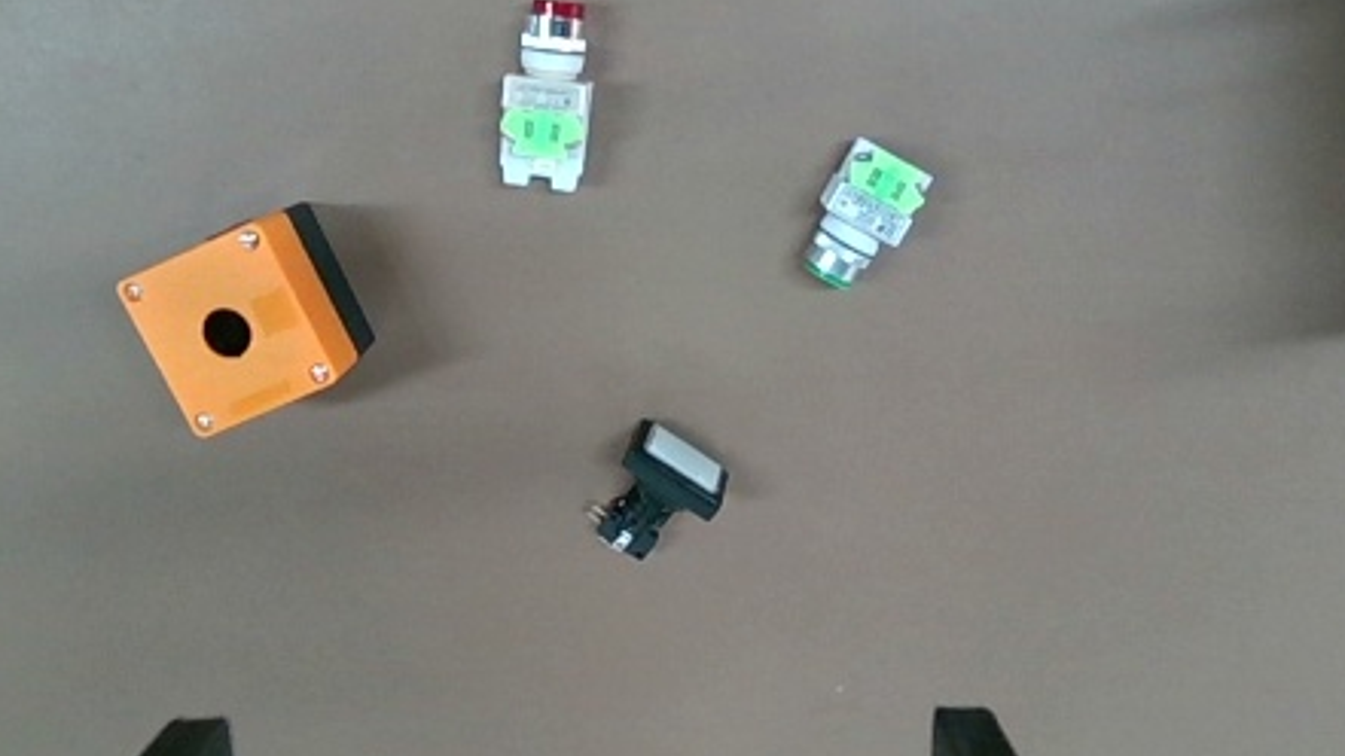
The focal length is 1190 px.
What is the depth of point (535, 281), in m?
0.559
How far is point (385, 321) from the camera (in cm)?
56.6
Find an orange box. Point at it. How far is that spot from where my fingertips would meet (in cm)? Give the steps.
Where the fingertips would meet: pixel (591, 740), depth ≈ 16.4 cm
Orange box: pixel (251, 324), depth ≈ 50.2 cm
Forward = object depth - fingertip depth = 50.2 - 16.4 = 33.8 cm
Right of the fingertips ≈ -16.6 cm
Down from the fingertips ≈ -4.9 cm
Distance = sqrt(forward^2 + right^2 + down^2) = sqrt(33.8^2 + (-16.6)^2 + (-4.9)^2) = 38.0 cm
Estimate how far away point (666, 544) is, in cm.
58.9
